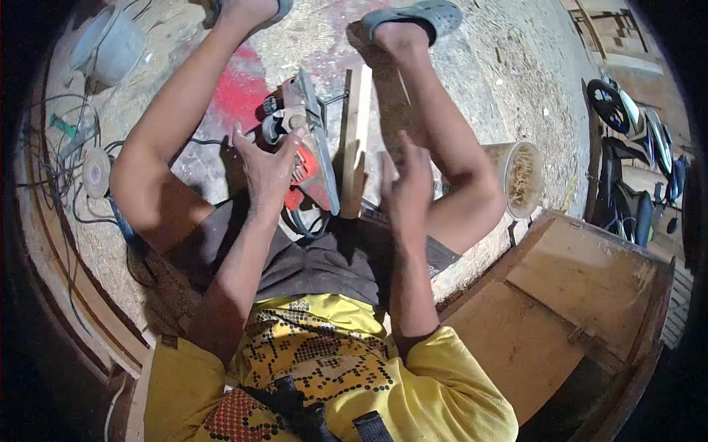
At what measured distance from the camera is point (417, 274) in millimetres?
353

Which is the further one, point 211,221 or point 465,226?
point 465,226

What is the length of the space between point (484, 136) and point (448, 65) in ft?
0.791

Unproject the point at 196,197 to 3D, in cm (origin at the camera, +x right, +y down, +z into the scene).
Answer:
(-27.9, -3.5, 33.0)

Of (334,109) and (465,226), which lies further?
(334,109)

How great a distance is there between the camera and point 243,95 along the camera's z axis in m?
0.395

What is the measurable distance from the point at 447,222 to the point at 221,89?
540mm

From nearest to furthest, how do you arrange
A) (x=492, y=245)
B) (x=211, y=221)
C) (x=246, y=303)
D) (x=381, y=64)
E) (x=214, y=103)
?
(x=246, y=303), (x=211, y=221), (x=214, y=103), (x=381, y=64), (x=492, y=245)

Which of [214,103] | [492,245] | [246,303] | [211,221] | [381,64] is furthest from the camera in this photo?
[492,245]

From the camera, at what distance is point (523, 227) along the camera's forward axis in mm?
709

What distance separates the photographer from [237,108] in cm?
40.0

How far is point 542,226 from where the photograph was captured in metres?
0.688

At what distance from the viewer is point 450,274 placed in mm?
681

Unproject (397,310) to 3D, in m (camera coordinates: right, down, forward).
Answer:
(0.077, 0.164, 0.373)

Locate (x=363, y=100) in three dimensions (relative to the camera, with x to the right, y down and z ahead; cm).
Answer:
(2.0, -25.0, 44.0)

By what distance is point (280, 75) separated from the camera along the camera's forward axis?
0.400m

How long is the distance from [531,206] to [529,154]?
0.146 metres

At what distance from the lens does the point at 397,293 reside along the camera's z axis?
371 mm

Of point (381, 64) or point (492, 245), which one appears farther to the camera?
point (492, 245)

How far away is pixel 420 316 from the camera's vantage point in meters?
0.346

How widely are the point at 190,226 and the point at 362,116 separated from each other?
39.4 centimetres

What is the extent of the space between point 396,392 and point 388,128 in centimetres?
51.7

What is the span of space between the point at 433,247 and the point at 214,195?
470 mm
